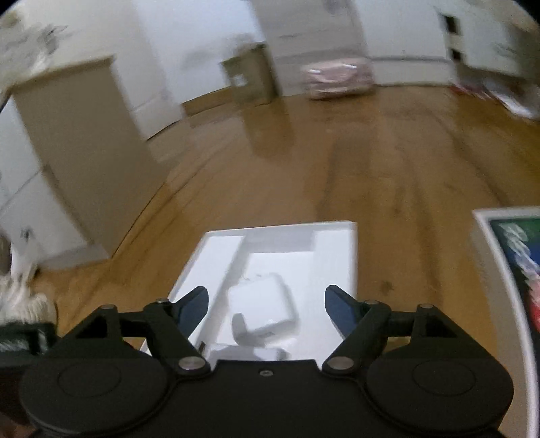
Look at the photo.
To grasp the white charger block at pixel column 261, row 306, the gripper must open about 5.1 centimetres.
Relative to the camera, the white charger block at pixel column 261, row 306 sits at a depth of 20.2 centimetres.
